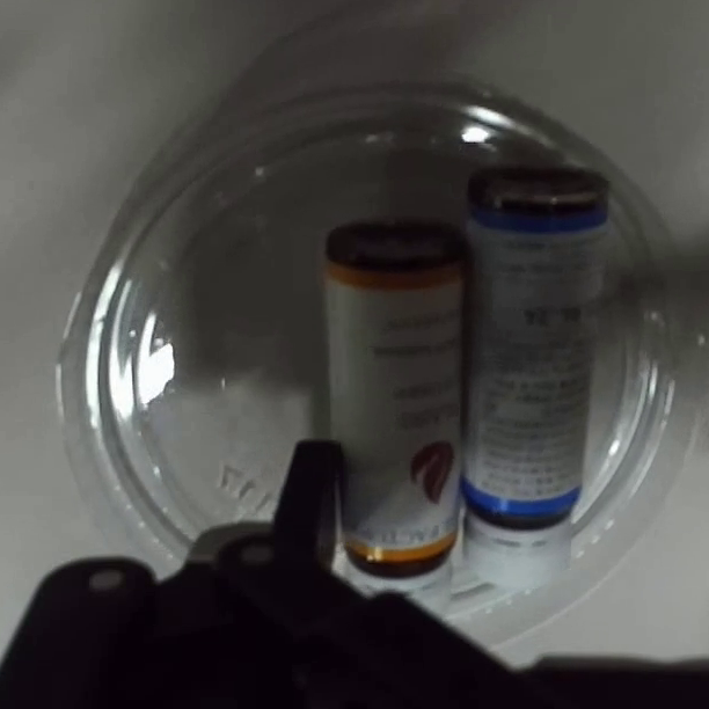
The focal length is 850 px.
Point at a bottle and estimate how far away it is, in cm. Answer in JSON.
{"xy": [540, 205], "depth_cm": 13.7}
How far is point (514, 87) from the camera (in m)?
0.15
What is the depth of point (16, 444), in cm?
16.9
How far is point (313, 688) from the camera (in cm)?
9.5
